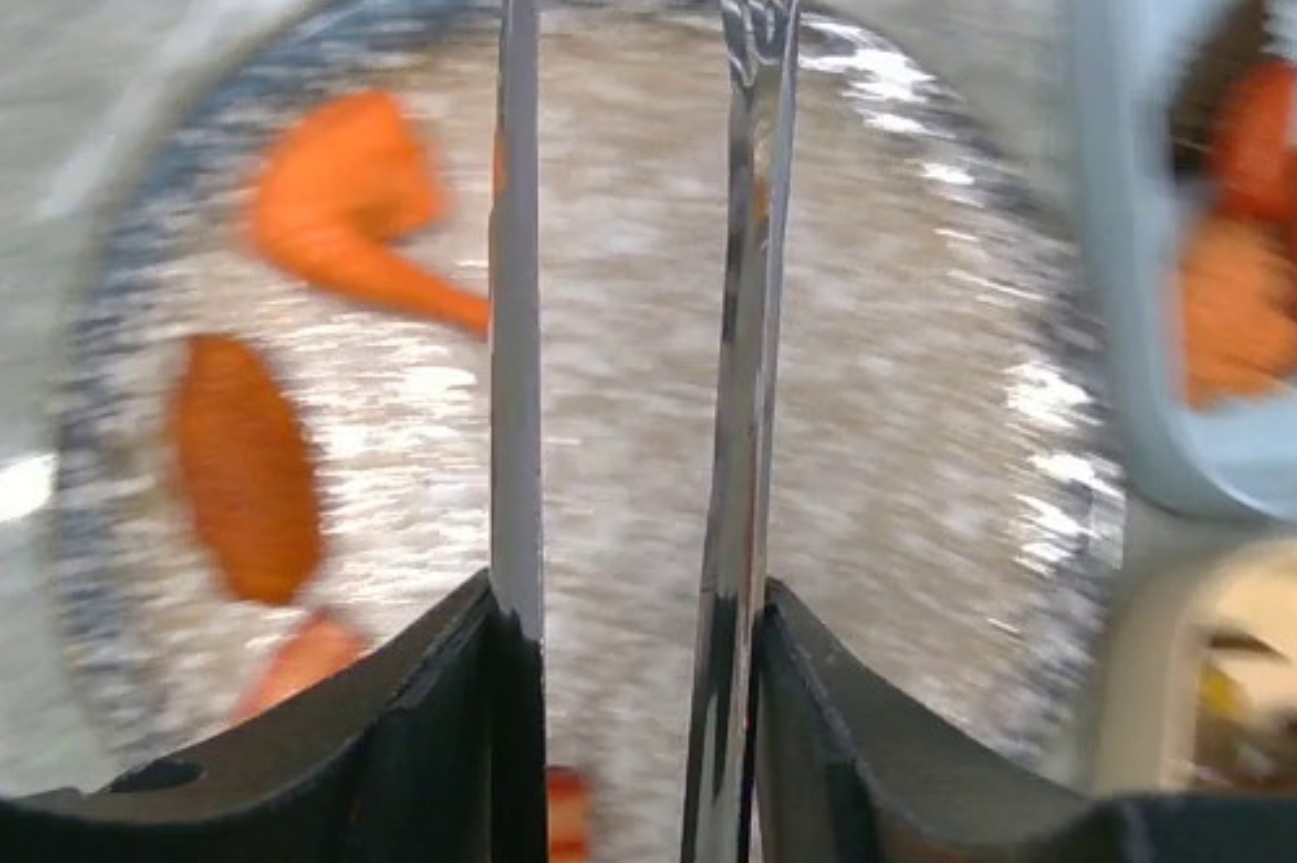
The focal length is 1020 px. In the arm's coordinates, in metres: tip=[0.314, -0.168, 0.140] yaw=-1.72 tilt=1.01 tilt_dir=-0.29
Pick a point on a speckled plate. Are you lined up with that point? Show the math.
Speckled plate: at (944, 474)
Going straight down, the gripper lands at: (550, 592)
Offset right in the image ≈ 0.110 m
Offset up in the image ≈ 0.035 m
Image right, in the arm's axes = (cos(yaw), sin(yaw)) = (cos(-1.72), sin(-1.72)) = (-0.149, -0.989)
Image up, in the arm's axes = (-sin(yaw), cos(yaw)) = (0.989, -0.149)
Move = offset right * image right + offset up * image up = 0.110 * (-0.149, -0.989) + 0.035 * (0.989, -0.149) = (0.018, -0.114) m
Target = tip + move = (0.314, -0.168) + (0.018, -0.114) = (0.332, -0.282) m
Length of the move = sqrt(0.018^2 + (-0.114)^2) = 0.115 m
Lined up (within 0.02 m)? 0.115 >= 0.02, so no
